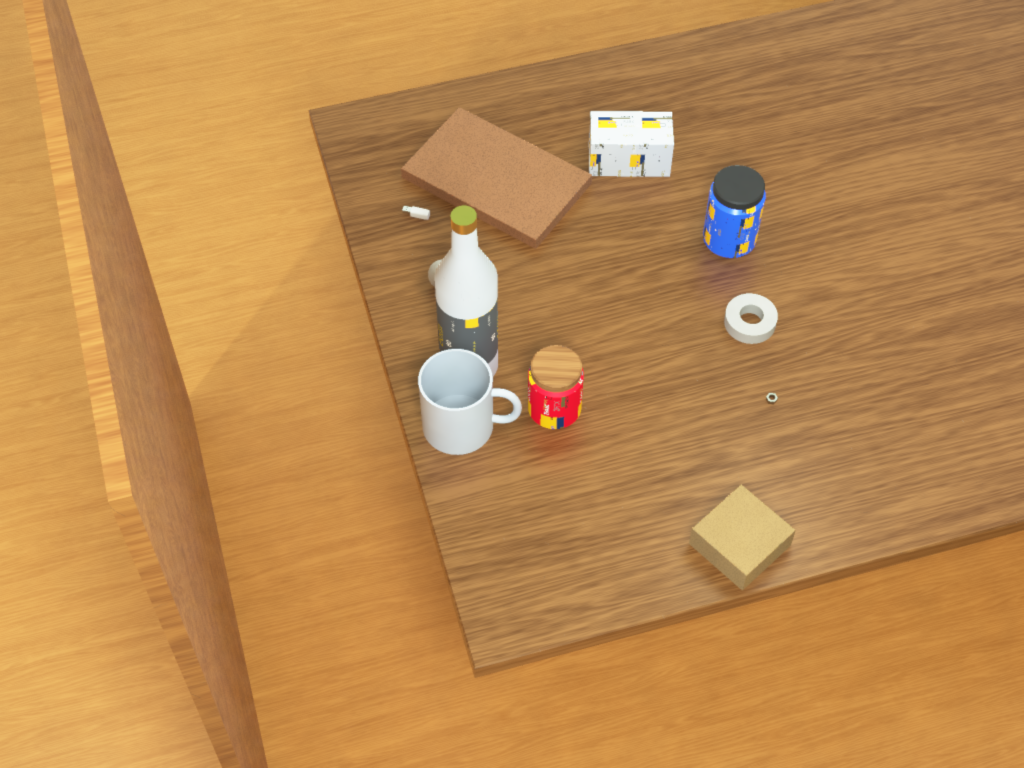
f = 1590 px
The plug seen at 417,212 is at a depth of 2.2 metres.
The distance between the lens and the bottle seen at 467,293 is 1.9 metres.
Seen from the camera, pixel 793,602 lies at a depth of 2.7 metres.
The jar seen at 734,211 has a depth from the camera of 2.1 metres.
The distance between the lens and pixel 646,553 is 1.9 metres.
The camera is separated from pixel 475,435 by 2.0 metres.
